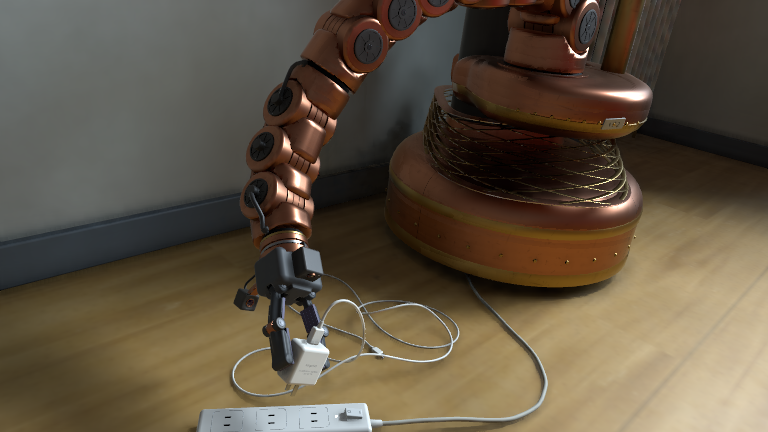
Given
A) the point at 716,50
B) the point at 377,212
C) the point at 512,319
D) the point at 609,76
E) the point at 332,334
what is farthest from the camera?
the point at 716,50

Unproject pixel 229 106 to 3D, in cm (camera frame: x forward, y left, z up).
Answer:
(108.5, 30.5, 21.6)

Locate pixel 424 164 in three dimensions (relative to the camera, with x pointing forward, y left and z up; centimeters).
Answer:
(112.0, -8.2, 10.5)

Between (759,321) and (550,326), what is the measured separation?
447 millimetres

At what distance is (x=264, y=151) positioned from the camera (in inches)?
29.49

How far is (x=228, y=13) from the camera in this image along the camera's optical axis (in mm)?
1014

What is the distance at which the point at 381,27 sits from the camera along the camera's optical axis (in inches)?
30.19

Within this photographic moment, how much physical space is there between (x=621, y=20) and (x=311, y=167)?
0.778 m

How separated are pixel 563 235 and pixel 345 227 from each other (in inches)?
19.10

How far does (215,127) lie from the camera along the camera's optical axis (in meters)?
1.081

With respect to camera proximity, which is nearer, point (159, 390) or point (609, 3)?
point (159, 390)

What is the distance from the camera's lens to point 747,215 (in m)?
1.631

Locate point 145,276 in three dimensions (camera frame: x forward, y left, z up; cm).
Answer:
(98.4, 42.6, -10.8)

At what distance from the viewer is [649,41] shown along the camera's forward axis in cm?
200.8

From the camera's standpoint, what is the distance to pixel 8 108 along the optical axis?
0.829m

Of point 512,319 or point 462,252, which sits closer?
point 512,319

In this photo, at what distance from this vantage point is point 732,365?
93.1 cm

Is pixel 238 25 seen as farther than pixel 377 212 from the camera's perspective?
No

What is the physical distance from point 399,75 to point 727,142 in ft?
5.247

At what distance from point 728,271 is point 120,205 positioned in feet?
4.290

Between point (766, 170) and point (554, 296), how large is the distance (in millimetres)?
1593

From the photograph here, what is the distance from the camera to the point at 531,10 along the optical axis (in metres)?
1.010

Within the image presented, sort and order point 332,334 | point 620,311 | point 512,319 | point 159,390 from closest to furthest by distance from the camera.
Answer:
point 159,390, point 332,334, point 512,319, point 620,311
